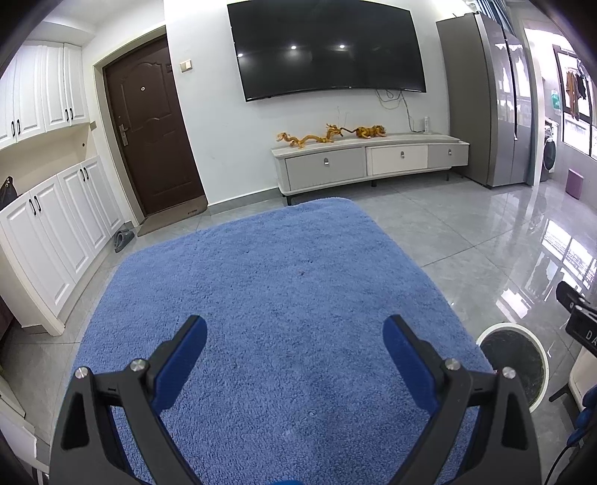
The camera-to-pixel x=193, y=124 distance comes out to 142.3 centimeters.
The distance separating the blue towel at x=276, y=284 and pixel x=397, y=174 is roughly 168.3 centimeters.
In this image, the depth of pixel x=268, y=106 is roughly 144.3 centimeters.
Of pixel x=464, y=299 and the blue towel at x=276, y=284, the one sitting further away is pixel x=464, y=299.
